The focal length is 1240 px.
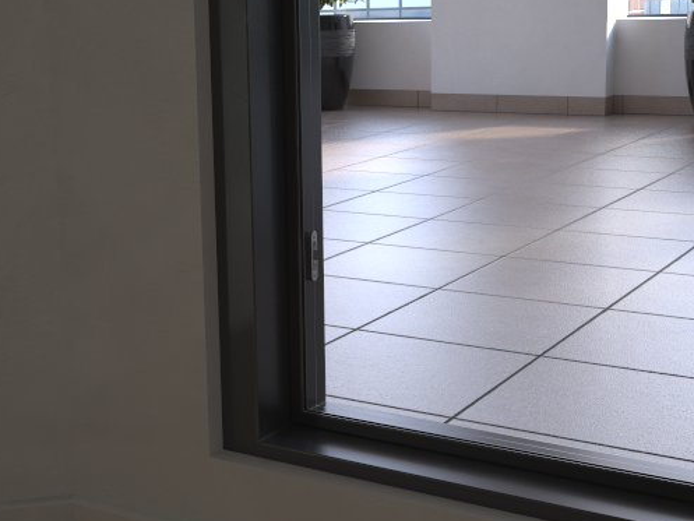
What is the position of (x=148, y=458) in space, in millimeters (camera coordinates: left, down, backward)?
(271, 271, -1681)

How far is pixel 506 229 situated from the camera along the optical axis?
363 cm

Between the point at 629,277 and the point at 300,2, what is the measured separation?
167 centimetres

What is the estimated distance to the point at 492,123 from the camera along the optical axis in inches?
251

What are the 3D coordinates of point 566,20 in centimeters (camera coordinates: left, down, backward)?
(-115, -127, -662)

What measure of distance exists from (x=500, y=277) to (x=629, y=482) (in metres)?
1.60

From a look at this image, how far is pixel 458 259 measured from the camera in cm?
326

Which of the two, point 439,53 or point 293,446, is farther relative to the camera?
point 439,53

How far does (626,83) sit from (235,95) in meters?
5.45

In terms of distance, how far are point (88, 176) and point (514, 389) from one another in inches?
36.4

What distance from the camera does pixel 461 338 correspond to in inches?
99.5

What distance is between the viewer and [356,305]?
9.18 feet

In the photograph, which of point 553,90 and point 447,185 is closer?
point 447,185

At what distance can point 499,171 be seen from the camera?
477cm

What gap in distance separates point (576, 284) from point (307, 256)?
1444mm

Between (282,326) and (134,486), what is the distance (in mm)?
312

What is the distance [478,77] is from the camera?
6924mm

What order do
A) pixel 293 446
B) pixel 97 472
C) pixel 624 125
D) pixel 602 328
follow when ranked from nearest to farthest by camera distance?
pixel 293 446
pixel 97 472
pixel 602 328
pixel 624 125

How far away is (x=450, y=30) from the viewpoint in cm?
695

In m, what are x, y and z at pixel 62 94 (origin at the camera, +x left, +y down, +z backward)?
(0.38, -0.22, -1.63)

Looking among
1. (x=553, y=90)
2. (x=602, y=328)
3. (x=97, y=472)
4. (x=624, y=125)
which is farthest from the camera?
(x=553, y=90)

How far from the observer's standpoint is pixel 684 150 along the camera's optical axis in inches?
207
